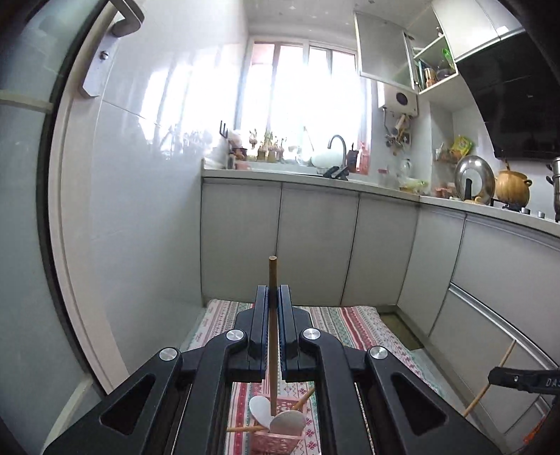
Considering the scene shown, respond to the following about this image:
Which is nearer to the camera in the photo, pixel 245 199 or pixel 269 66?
pixel 245 199

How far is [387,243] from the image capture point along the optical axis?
44.27 inches

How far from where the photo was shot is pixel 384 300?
119.9 cm

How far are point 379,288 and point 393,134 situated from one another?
122.0 centimetres

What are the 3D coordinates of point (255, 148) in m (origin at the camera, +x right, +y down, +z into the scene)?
(-0.184, -0.609, 1.589)

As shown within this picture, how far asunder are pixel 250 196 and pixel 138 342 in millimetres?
808

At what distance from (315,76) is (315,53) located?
0.973ft

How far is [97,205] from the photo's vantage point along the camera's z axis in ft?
1.104

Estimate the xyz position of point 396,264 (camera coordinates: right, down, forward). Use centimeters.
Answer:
(69.5, 21.4, 115.1)

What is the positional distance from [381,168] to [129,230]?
1.711m

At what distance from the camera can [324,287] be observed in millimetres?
1158

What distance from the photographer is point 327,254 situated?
3.684 feet

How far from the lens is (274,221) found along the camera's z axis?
1.083 m

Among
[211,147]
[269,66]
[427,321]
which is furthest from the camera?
[269,66]

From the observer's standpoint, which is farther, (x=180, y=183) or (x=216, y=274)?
(x=216, y=274)

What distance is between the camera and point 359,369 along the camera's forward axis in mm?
60

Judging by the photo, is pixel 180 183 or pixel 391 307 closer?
pixel 180 183

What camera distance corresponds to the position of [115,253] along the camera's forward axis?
0.411 meters

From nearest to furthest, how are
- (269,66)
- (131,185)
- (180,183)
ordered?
(131,185)
(180,183)
(269,66)

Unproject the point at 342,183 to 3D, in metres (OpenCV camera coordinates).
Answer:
(0.315, -0.224, 1.044)

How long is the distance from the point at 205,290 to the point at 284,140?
1.231 m

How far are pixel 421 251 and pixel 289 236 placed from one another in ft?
2.496

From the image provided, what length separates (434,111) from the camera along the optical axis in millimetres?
1204
